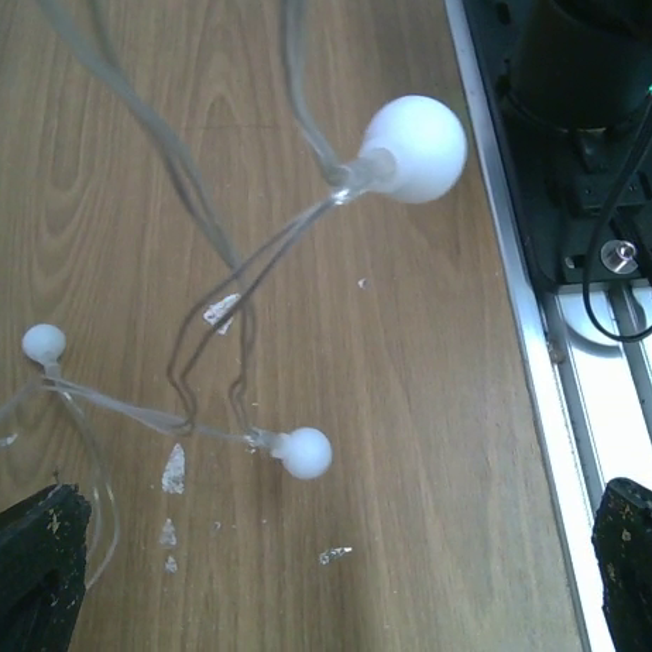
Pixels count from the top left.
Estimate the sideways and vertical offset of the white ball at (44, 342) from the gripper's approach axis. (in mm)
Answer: 122 to the left and 35 down
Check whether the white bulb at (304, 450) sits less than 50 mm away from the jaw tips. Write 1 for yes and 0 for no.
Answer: 0
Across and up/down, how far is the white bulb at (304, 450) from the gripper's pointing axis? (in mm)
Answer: 12 to the left and 61 down
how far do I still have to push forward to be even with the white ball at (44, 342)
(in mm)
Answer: 131
